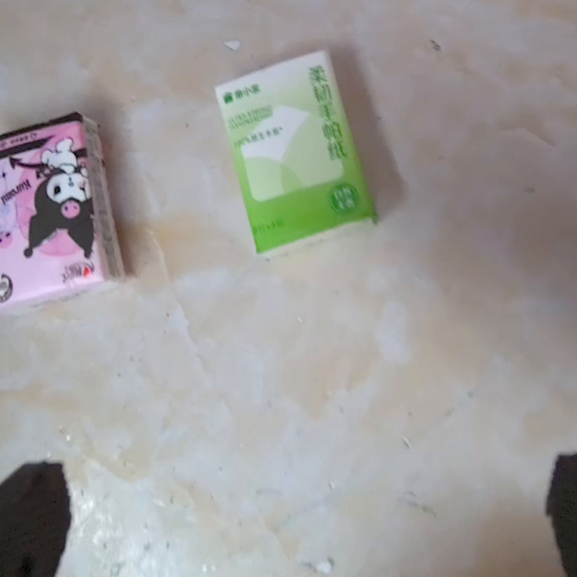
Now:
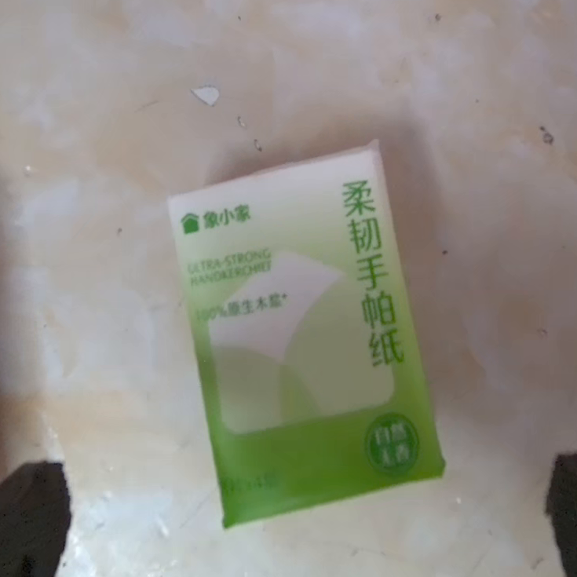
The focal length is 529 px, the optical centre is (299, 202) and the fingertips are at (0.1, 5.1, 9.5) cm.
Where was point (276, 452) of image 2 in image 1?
[282, 207]
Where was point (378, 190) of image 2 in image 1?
[328, 71]
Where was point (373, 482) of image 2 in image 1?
[336, 219]
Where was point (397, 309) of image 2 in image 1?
[343, 130]
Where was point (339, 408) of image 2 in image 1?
[313, 182]
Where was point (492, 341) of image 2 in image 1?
[410, 165]
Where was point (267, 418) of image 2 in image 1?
[275, 191]
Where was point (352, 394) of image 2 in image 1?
[320, 174]
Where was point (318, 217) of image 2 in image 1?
[296, 86]
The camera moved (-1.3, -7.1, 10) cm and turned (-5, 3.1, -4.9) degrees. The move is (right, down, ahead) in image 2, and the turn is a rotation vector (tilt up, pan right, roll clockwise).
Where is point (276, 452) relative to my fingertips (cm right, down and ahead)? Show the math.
In image 1: (282, 207)
Lens distortion: small
With the camera's turn undone = (282, 207) rotated by (5, -3.1, 4.9) degrees = (255, 158)
Parallax in y = 158 - 452 = -294 px
Pixels from centre = 158 - 202 = -44 px
Depth = (focal length * move down - pixels from centre * move ahead) / parallax = (529 * (-7.1) - (-44) * 10) / (-294) = (-3755.9 - (-440)) / (-294) = -3315.9 / (-294) = 11.3 cm
Right of the camera ~ -0.5 cm
Down from the camera ~ 5.0 cm
Offset = (right, down, depth) - fingertips = (-0.5, 5.0, 11.3) - (0.1, 5.1, 9.5) = (-0.6, -0.1, 1.8) cm
Would closing now pinch that exact spot? no
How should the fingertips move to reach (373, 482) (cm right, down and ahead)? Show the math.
In image 1: (336, 219)
Lens distortion: small
With the camera's turn undone = (336, 219) rotated by (5, -3.1, 4.9) degrees = (308, 175)
Parallax in y = 175 - 482 = -307 px
Pixels from centre = 175 - 202 = -27 px
Depth = (focal length * move down - pixels from centre * move ahead) / parallax = (529 * (-7.1) - (-27) * 10) / (-307) = (-3755.9 - (-270)) / (-307) = -3485.9 / (-307) = 11.4 cm
Right of the camera ~ 1.6 cm
Down from the camera ~ 5.6 cm
Offset = (right, down, depth) - fingertips = (1.6, 5.6, 11.4) - (0.1, 5.1, 9.5) = (1.5, 0.5, 1.9) cm
Would closing now pinch that exact spot? maybe
